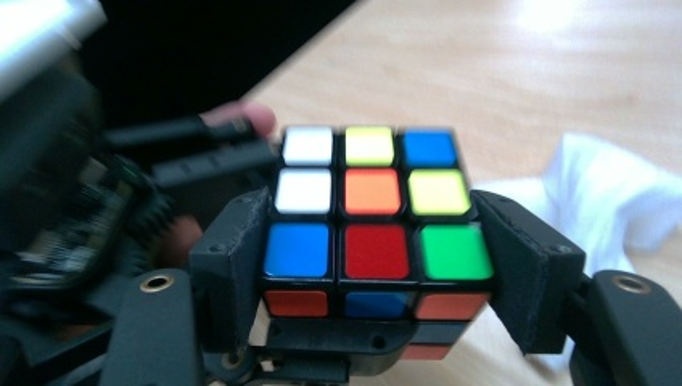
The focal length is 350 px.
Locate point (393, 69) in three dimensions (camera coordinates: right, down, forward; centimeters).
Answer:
(5.5, -12.8, 36.4)

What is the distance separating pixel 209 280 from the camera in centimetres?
6.5

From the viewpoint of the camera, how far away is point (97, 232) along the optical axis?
103mm

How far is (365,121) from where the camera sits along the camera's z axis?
32.4 cm

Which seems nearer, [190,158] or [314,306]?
[314,306]

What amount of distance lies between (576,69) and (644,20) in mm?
71

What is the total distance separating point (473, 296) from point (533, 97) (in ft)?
0.781

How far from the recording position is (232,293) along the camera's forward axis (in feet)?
0.216

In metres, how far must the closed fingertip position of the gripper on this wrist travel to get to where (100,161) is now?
0.089

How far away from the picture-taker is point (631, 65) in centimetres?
24.8

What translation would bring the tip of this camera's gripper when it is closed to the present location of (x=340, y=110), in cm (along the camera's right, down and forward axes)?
(-0.9, -9.0, 24.0)

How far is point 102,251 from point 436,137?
104mm

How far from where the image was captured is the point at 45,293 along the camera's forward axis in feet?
0.308

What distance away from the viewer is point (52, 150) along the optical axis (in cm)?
8.8

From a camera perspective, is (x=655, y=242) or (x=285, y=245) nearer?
(x=285, y=245)

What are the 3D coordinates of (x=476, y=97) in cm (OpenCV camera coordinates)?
(11.3, -7.9, 28.7)

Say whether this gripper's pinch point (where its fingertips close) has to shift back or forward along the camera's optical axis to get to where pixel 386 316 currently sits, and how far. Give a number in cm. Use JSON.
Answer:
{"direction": "back", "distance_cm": 2.8}

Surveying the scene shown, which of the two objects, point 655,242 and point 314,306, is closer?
point 314,306

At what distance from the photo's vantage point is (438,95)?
308 millimetres

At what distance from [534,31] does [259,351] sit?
1.152ft

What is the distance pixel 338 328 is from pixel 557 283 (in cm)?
5.1

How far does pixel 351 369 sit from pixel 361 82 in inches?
12.79

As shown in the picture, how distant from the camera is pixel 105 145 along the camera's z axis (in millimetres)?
123

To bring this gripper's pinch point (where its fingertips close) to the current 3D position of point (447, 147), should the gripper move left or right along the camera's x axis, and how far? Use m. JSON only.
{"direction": "right", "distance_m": 0.023}

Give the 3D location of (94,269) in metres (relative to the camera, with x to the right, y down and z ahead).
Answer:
(-0.069, 0.022, 0.097)

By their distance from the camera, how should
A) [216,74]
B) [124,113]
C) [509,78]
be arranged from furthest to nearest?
1. [216,74]
2. [124,113]
3. [509,78]

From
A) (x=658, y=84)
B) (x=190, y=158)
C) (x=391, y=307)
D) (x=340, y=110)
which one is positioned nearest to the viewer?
(x=391, y=307)
